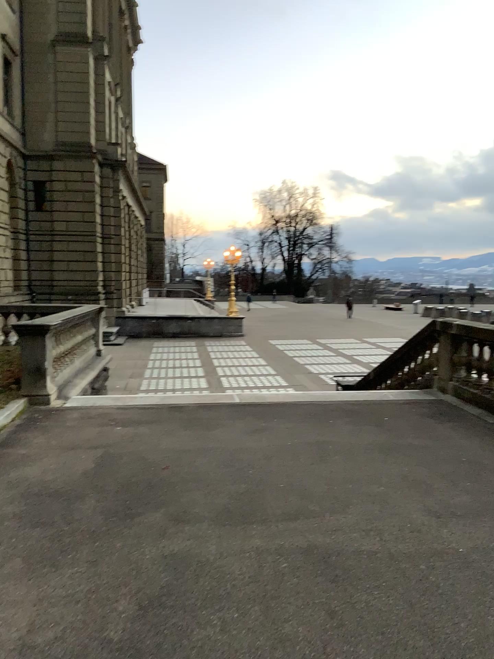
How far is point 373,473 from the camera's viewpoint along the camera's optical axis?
4637 millimetres

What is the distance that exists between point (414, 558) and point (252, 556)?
0.96m

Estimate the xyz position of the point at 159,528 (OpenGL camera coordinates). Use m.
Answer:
(-0.57, -1.35, -3.59)

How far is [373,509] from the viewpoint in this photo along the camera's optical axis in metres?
3.92

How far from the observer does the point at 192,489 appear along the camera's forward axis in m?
4.26

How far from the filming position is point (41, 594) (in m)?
2.80

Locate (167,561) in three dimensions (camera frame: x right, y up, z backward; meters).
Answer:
(-0.46, -1.38, -3.16)

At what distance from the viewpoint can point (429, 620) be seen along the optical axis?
8.72ft

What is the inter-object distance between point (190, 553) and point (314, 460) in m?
1.94

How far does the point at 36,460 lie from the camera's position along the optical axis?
15.7 ft

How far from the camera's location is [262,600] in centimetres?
280

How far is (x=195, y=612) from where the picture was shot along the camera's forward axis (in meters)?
2.68

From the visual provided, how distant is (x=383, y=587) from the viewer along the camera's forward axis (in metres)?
2.93

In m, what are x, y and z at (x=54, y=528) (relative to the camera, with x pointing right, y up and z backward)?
(-1.25, -1.34, -3.56)
